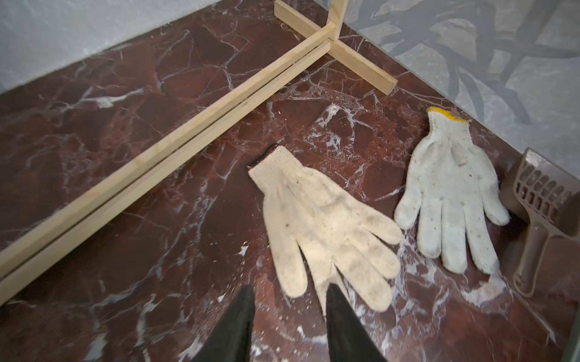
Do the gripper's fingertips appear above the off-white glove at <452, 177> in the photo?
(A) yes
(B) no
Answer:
(B)
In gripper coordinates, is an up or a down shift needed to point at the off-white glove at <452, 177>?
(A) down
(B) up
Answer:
(A)
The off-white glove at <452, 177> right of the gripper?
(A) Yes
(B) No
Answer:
(A)
